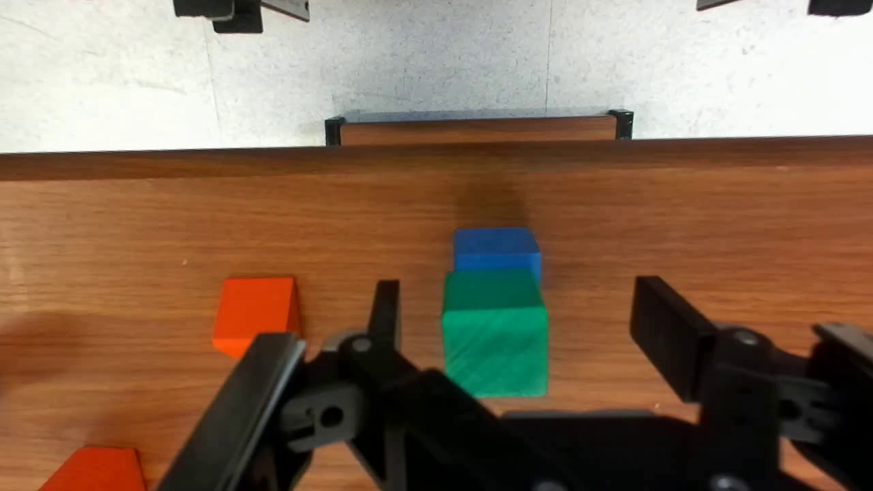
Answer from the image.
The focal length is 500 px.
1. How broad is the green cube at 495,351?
0.031m
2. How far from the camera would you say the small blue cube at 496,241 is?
0.182m
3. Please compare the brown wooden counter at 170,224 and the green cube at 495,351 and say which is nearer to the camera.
The green cube
